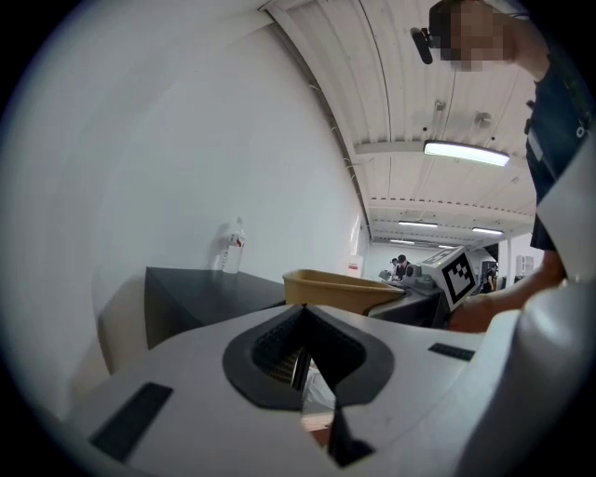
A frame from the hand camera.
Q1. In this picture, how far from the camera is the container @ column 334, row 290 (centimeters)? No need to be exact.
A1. 16cm

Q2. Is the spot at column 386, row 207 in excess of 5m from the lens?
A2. No

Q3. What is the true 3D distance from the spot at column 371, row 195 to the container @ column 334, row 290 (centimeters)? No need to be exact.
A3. 372cm

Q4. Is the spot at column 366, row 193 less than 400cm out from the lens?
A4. Yes

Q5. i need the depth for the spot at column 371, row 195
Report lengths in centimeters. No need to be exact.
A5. 326cm

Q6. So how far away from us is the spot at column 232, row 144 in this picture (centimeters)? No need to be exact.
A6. 50cm

